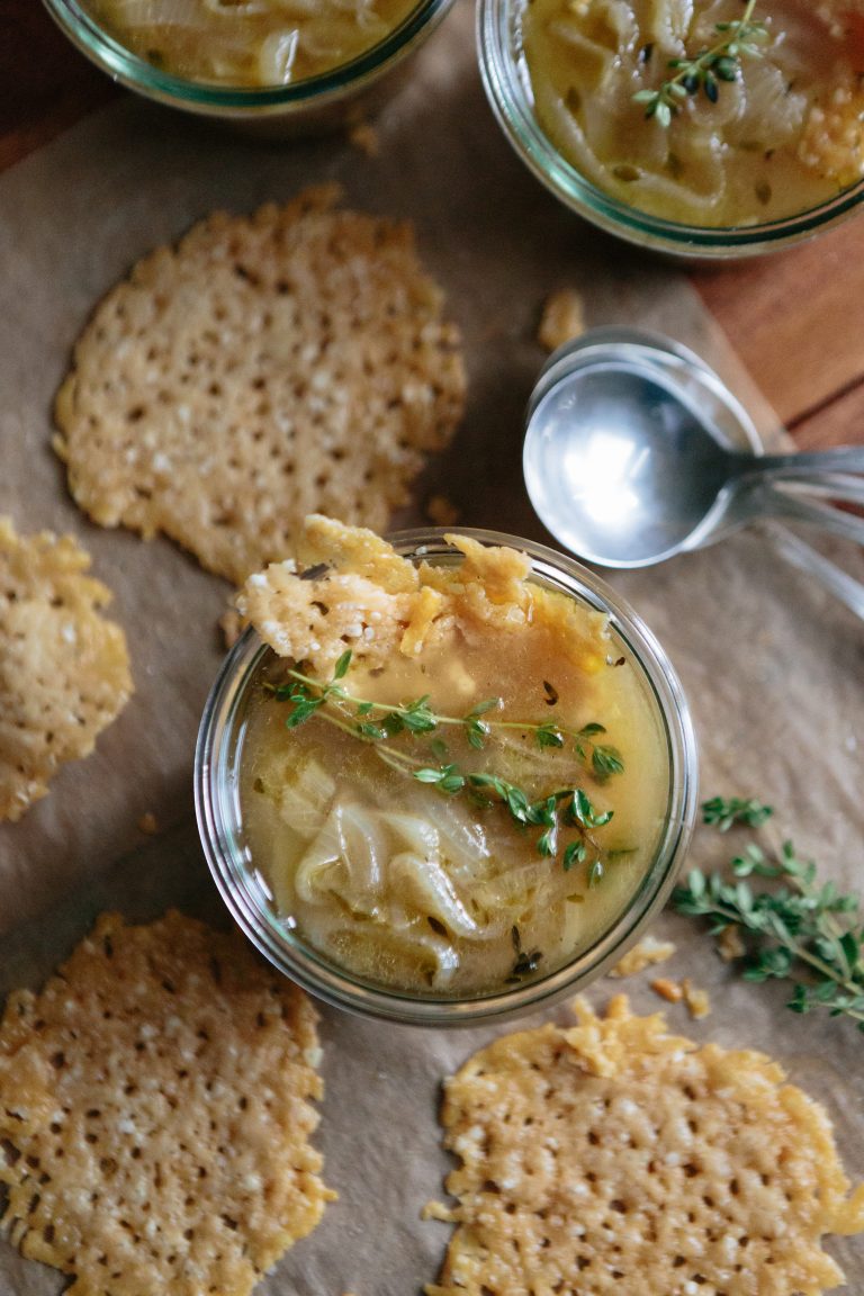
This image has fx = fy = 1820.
Please report the distance between the lens and the thyme sprig located at (458, 776). Tell me briefly.
Answer:
About 370 millimetres from the camera.
I'd like to know the distance between the crispy cheese cracker located at (261, 384) and the glass jar located at (377, 996). Tell me briefly.
Answer:
It comes to 151 millimetres.
Give me the range from the camera to the crispy cheese cracker located at (261, 384). Tell me briefly.
Answer:
Maybe 439 millimetres.
distance from camera to the point at (173, 131)? Tell me briefly.
Answer:
It's 439 millimetres away.
Would you say the glass jar located at (377, 996) sits under 200 millimetres away from the camera? (Y/N)
Answer:
N
Am I right that the point at (362, 813) is closer to the camera than the point at (825, 398), or not? (Y/N)
Answer:
Y
Does the point at (554, 84) fall at a range of less than 500 millimetres from the camera? (Y/N)
Answer:
Y
